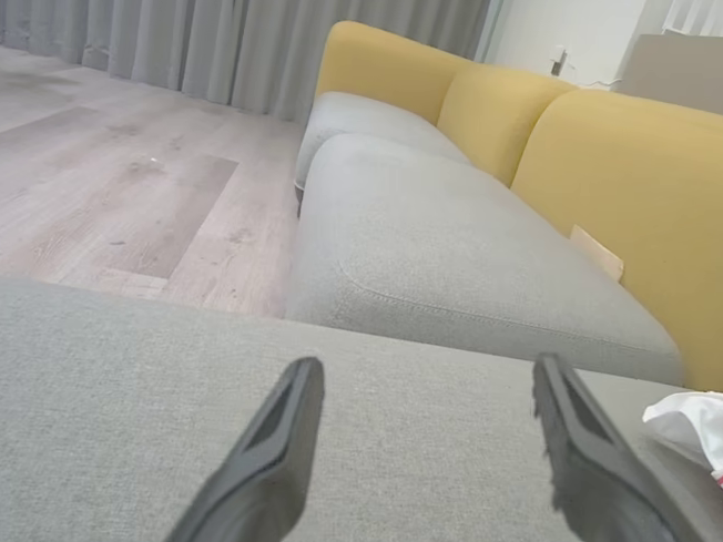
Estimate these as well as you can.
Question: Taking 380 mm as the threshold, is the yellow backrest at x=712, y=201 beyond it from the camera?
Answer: yep

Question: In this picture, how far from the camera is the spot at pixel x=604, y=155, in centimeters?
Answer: ~121.4 cm

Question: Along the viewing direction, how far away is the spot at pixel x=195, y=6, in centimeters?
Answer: ~346.4 cm

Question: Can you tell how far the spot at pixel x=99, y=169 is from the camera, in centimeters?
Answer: ~186.9 cm

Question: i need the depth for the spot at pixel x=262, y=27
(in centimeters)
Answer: ~353.6 cm

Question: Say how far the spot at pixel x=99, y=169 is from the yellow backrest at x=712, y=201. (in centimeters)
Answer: ~175.7 cm

